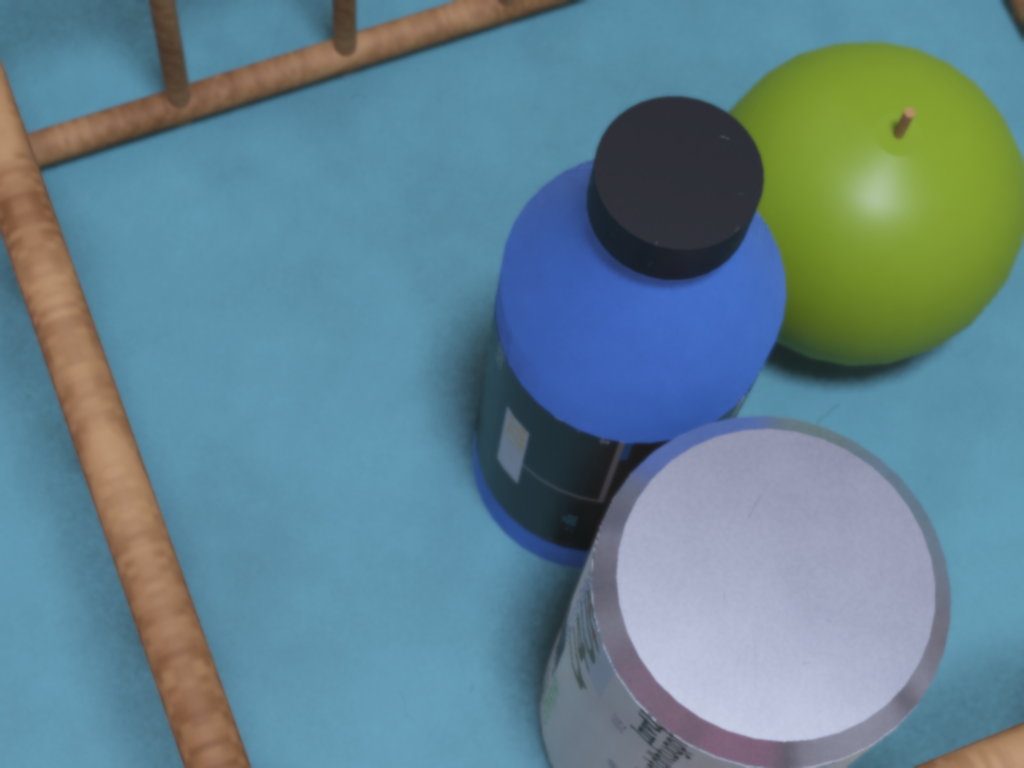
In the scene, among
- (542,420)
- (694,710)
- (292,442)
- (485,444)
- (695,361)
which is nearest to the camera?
(694,710)

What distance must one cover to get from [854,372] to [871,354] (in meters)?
0.04

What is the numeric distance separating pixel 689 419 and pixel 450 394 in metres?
0.12

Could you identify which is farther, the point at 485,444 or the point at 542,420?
the point at 485,444

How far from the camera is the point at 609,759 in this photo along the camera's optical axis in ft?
1.32

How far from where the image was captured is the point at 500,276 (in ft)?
1.29

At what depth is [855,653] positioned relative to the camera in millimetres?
357

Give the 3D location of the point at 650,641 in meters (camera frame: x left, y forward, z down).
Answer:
(-0.025, 0.355, 0.046)

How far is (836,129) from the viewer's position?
0.45 m

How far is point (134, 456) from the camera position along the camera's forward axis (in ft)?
1.01

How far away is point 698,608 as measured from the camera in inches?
14.07

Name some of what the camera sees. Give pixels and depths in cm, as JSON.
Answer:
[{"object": "bottle", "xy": [623, 319], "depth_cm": 36.8}]

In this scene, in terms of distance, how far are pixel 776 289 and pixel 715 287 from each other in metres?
0.03

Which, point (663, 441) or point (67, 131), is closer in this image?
point (663, 441)

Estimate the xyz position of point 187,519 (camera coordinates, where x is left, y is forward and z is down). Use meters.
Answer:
(0.078, 0.483, 0.033)

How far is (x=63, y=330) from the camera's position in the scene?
31.2 cm

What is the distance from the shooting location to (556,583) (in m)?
0.48

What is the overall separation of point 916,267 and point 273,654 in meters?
0.17
